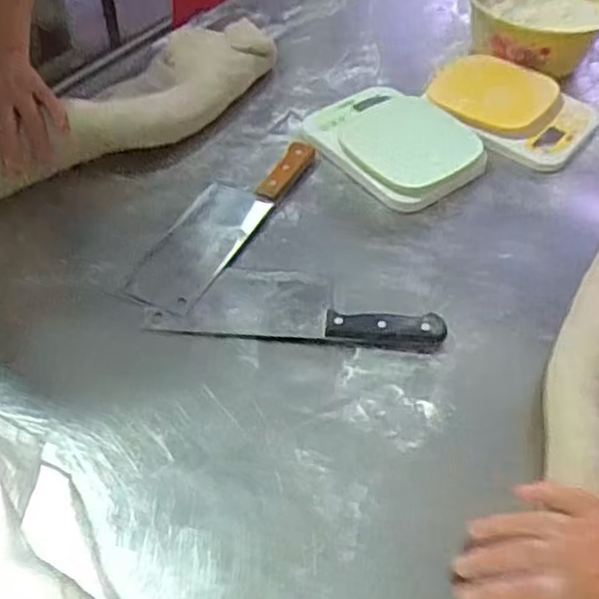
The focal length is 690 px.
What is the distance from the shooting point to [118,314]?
2.186 ft

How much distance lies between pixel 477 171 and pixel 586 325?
0.232 m

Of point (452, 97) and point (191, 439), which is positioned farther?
point (452, 97)

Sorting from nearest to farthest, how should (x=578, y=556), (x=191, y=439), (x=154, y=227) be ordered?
(x=578, y=556) < (x=191, y=439) < (x=154, y=227)

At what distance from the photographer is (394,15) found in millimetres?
1051

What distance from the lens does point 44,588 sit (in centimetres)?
38.7

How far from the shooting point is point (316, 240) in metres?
0.725

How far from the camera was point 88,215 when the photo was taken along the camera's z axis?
76.2cm

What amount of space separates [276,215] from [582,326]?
333 mm

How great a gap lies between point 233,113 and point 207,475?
0.483 metres

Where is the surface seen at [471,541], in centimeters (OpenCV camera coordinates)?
(12.5, 17.7, 50.4)

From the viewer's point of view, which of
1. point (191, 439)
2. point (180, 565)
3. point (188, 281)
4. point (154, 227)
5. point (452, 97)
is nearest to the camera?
point (180, 565)

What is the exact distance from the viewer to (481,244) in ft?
2.382

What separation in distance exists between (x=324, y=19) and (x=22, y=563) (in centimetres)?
89.0

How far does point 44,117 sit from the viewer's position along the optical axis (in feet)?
2.471

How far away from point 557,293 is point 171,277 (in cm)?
38.3

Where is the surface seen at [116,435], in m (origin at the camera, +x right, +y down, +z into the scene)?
(-0.154, 0.114, 0.582)

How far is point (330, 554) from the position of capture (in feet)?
1.704

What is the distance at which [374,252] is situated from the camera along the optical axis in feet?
2.344

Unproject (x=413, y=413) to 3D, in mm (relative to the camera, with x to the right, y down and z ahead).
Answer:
(98, 98, 593)

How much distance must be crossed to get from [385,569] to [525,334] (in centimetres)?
25.8

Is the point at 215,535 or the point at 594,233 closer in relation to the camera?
the point at 215,535

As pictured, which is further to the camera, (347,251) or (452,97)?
(452,97)
